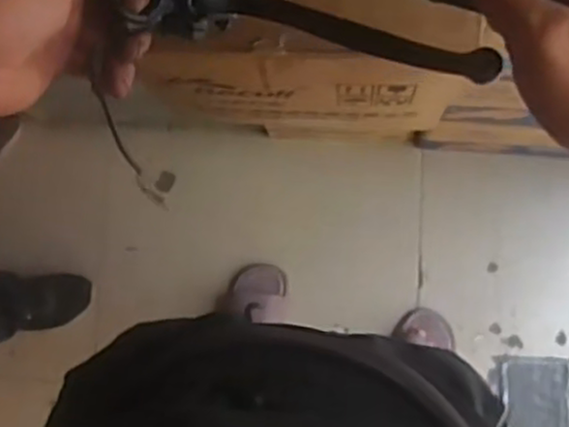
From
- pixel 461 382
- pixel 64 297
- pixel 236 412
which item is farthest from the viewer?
pixel 64 297

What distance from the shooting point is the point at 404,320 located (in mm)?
1367

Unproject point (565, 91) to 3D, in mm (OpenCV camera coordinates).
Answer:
(110, -48, 298)

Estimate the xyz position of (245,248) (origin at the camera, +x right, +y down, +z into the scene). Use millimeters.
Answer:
(-78, 68, 1471)

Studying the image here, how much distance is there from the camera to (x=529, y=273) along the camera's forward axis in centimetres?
135.1

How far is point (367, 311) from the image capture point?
1429 mm

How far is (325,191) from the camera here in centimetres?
144.2

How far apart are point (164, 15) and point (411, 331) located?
1.043m

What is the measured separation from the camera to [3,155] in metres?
1.413

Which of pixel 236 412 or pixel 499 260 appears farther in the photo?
pixel 499 260

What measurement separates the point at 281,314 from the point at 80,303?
377mm

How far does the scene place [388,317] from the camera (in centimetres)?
141.6

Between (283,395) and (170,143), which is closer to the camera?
(283,395)

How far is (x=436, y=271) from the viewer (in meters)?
1.386

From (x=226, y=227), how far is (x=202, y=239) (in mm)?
54

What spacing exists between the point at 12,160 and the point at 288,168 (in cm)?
53.4

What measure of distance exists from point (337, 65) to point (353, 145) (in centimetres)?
91.7

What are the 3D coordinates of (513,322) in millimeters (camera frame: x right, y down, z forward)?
(408, 196, 1366)

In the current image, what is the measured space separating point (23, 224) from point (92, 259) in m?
0.151

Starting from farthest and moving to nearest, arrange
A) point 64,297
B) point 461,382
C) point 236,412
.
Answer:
point 64,297 > point 461,382 > point 236,412

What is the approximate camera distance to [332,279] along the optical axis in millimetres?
1448

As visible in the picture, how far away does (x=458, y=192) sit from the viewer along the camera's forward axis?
1367 mm

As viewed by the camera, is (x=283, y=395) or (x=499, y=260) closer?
(x=283, y=395)
